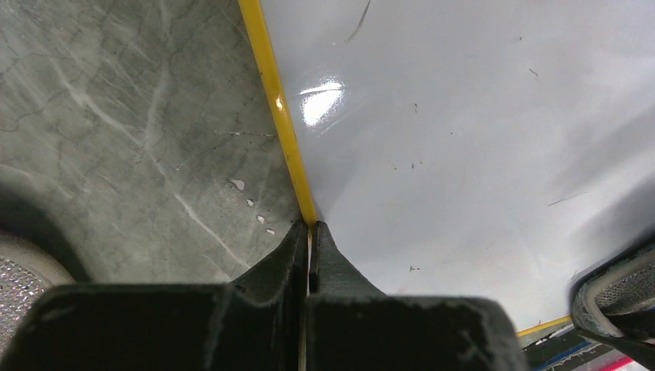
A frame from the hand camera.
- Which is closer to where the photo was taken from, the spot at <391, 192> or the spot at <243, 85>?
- The spot at <243, 85>
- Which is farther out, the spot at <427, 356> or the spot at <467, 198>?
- The spot at <467, 198>
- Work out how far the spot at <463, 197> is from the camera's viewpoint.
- 16.5 cm
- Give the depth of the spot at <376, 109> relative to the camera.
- 12.5 cm
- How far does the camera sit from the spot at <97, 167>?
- 11.4 cm
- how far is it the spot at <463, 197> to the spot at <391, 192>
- 4.1 cm
